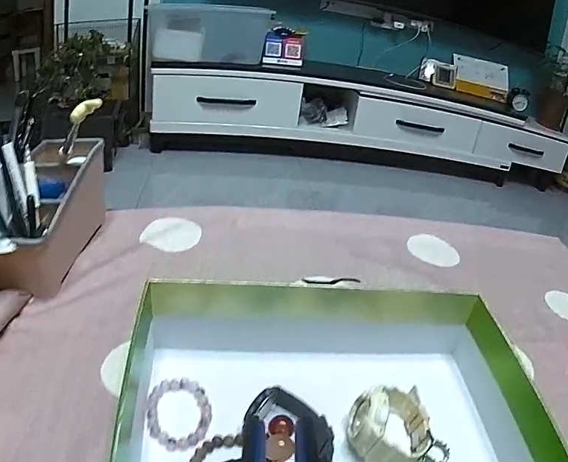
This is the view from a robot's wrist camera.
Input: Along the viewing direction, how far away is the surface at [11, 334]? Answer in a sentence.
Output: The surface at [11, 334] appears at a camera distance of 0.4 metres.
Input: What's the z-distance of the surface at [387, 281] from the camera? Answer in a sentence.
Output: The distance between the lens and the surface at [387, 281] is 0.5 metres.
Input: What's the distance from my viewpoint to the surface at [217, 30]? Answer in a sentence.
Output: The surface at [217, 30] lies at roughly 1.7 metres from the camera.
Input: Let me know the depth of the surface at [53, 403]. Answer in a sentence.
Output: Along the camera's viewing axis, the surface at [53, 403] is 0.3 metres out.
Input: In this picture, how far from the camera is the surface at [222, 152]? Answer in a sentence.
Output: From the viewpoint of this photo, the surface at [222, 152] is 2.0 metres away.
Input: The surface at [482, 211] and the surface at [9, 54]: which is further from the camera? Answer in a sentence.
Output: Between the surface at [482, 211] and the surface at [9, 54], the object deeper in the scene is the surface at [9, 54].
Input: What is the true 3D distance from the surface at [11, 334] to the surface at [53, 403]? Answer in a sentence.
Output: The actual distance between the surface at [11, 334] and the surface at [53, 403] is close to 0.1 metres.
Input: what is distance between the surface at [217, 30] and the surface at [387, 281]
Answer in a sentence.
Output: The vector from the surface at [217, 30] to the surface at [387, 281] has a length of 1.5 metres.
